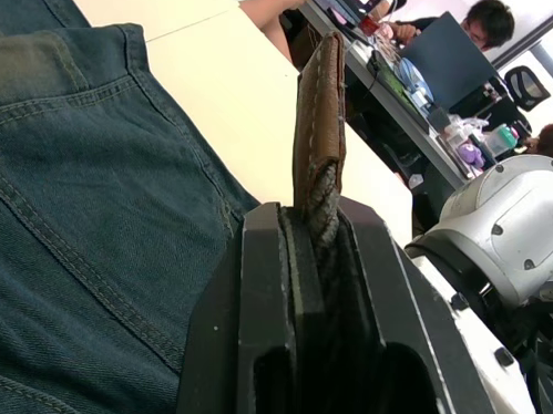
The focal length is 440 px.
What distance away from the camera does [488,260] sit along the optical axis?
181mm

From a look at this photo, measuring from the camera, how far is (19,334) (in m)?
0.19

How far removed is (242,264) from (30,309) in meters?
0.17

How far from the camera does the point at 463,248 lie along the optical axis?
18.2cm

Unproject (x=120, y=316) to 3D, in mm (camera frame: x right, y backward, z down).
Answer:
(-83, -234, 58)

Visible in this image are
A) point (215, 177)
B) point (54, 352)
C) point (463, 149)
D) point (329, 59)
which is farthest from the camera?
point (463, 149)

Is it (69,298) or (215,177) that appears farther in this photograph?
(215,177)

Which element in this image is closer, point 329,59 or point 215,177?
point 329,59

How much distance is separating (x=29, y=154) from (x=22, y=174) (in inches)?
0.51

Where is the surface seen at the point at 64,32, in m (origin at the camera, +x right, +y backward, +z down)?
(-0.161, -0.329, -0.133)

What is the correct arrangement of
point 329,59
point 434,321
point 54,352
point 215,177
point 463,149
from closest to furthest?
point 434,321, point 329,59, point 54,352, point 215,177, point 463,149

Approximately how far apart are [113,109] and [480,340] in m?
0.28

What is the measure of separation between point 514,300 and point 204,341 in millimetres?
166

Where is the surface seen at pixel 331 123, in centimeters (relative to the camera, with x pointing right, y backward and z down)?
(1.0, -7.8, -1.5)

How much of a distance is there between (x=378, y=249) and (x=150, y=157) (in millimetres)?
268

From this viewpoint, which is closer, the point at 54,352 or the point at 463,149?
the point at 54,352

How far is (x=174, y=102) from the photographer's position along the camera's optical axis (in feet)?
1.23

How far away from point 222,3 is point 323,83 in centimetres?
60.2

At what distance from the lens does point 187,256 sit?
294 mm

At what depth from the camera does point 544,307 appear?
182mm

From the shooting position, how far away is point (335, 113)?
7.9cm

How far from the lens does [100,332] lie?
22.0 cm

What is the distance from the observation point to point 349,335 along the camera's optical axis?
0.06 m
